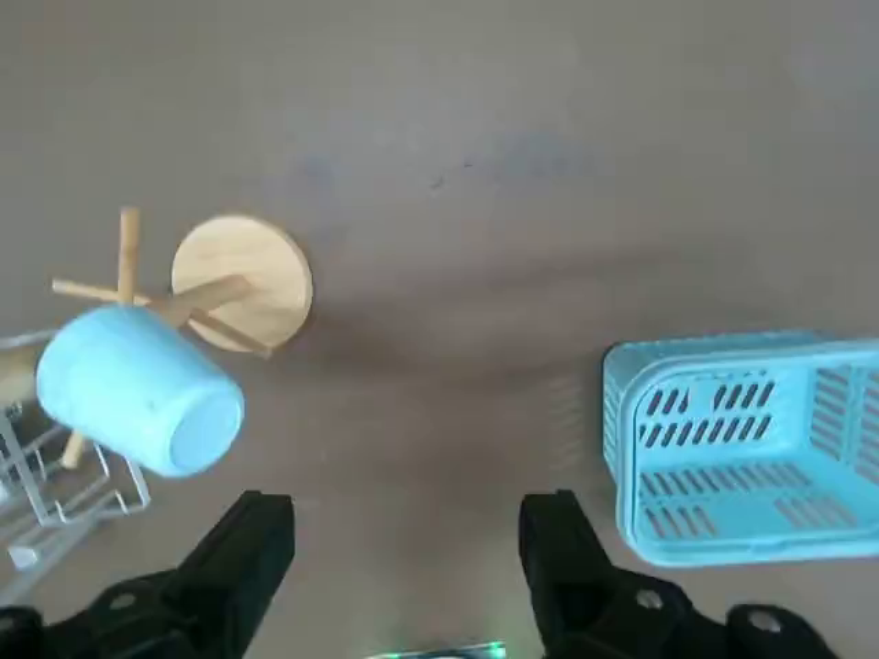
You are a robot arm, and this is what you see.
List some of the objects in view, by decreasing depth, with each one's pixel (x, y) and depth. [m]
- white wire dish rack: [47, 508]; 0.644 m
- blue plastic basket: [754, 448]; 0.614 m
- light blue cup: [122, 378]; 0.263 m

